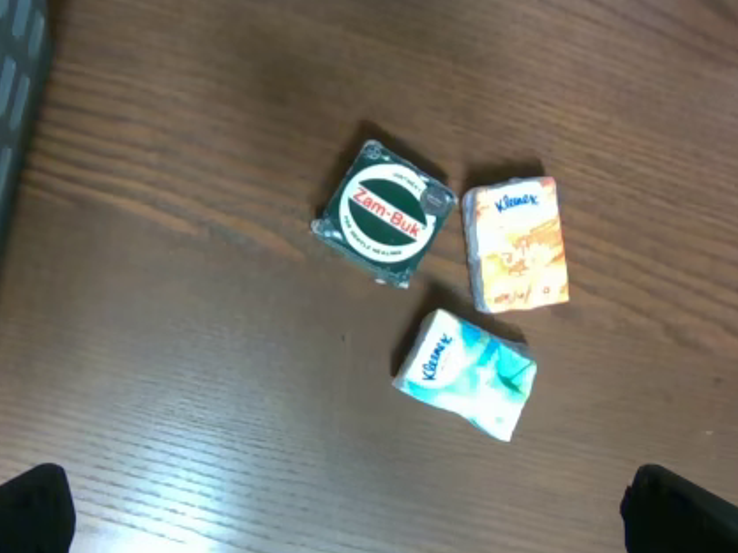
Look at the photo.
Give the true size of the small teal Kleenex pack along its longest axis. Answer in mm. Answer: 72 mm.
